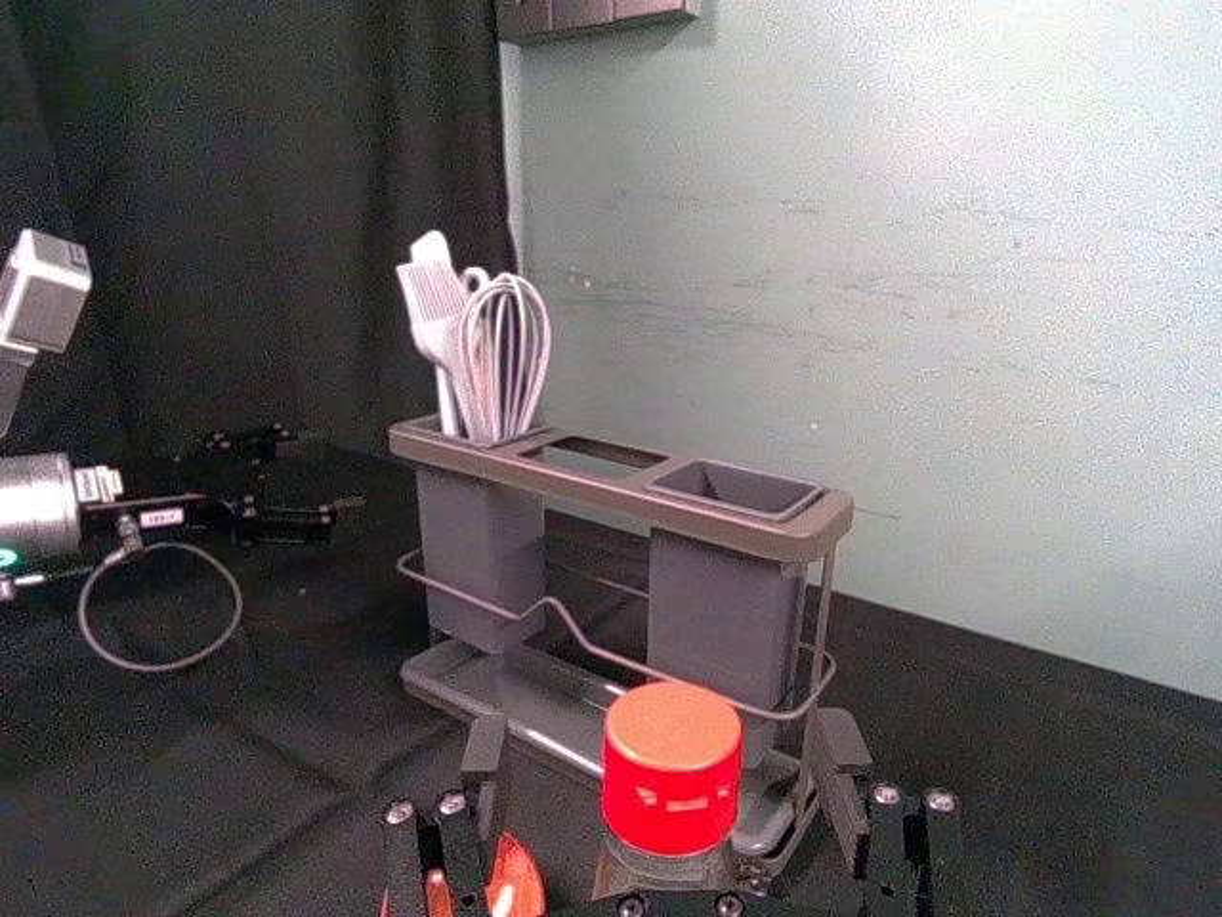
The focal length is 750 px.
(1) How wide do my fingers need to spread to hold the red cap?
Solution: ~0.027m
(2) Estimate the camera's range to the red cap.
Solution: ~0.147m
